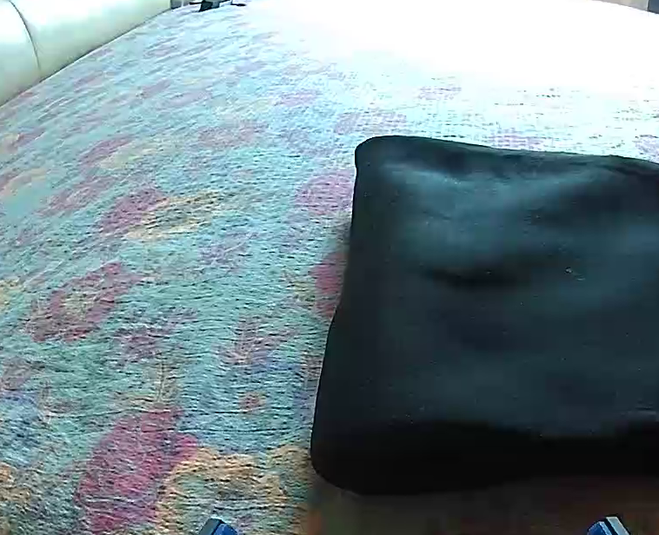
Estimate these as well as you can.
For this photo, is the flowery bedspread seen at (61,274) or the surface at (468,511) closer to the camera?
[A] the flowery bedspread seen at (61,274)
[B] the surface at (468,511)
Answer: B
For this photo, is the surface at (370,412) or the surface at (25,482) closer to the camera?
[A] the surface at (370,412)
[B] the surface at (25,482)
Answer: A
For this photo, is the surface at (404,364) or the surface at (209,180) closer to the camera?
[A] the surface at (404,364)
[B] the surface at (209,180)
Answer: A
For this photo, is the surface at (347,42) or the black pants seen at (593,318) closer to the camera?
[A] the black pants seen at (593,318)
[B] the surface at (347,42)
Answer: A
